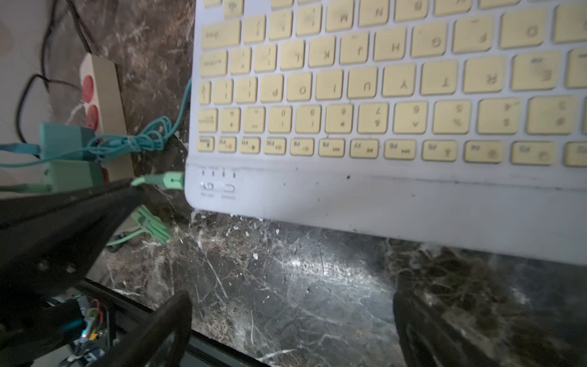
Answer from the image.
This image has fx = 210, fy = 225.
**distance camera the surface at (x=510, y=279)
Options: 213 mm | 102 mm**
102 mm

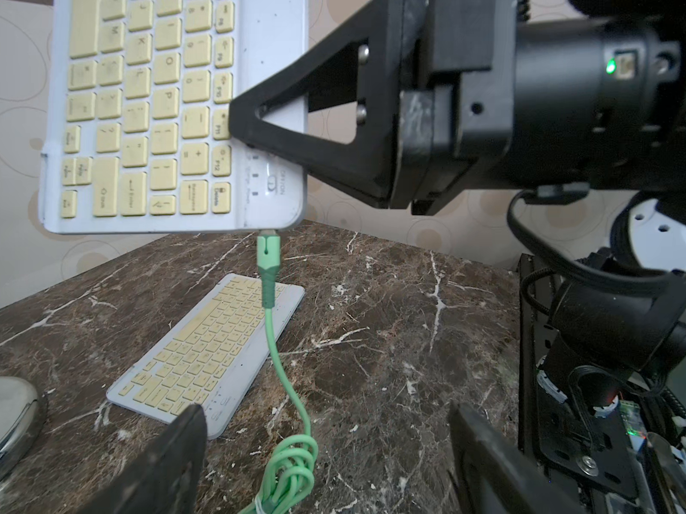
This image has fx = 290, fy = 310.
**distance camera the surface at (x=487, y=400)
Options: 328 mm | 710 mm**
328 mm

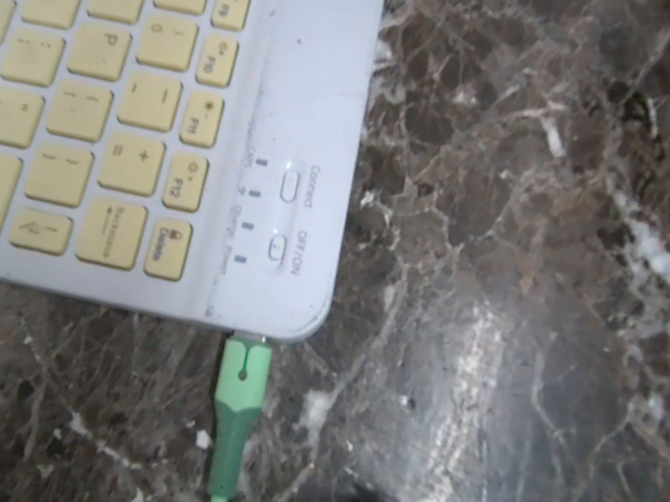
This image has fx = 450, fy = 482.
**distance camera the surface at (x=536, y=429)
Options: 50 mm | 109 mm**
109 mm

